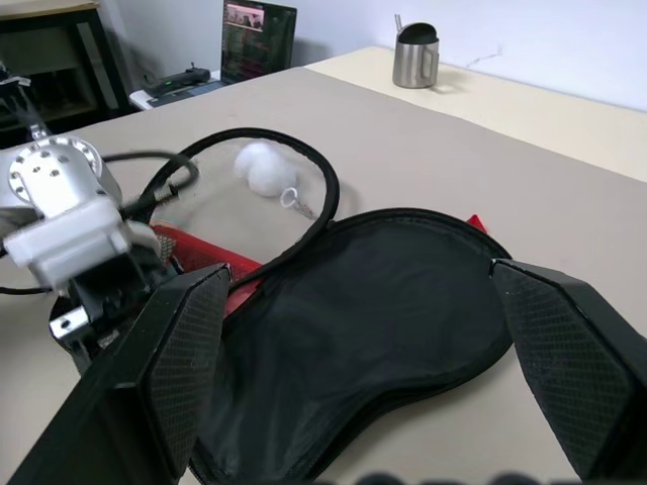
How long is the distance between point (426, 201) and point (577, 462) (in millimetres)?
370

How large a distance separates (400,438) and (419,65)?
2.155 ft

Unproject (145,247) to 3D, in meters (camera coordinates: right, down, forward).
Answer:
(-0.106, 0.004, 0.248)

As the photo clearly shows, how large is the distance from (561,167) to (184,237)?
0.438 m

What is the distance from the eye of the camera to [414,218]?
377 millimetres

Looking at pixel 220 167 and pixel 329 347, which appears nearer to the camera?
pixel 329 347

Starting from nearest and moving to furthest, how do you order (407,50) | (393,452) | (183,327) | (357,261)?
(183,327), (393,452), (357,261), (407,50)

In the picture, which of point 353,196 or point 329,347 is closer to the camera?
point 329,347

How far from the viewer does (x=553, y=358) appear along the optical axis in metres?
0.077

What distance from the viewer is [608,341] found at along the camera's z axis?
0.063 m

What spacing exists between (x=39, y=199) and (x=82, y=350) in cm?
9.1

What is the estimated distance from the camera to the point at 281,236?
1.272ft

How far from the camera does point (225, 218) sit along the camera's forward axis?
1.360ft

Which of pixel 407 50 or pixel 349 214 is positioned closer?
pixel 349 214

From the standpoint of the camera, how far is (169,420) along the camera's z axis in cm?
6.6

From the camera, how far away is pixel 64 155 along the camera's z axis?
9.96 inches

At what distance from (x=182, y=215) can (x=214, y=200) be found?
0.039m

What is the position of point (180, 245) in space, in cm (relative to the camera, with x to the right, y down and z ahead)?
(-12.2, 0.3, 36.0)

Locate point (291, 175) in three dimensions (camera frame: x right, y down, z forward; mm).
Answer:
(-28, -75, 458)

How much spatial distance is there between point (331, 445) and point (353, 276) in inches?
5.41

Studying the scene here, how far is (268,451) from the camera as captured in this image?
0.762 ft

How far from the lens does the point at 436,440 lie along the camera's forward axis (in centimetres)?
23.0

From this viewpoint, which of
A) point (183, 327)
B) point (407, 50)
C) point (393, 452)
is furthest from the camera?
point (407, 50)
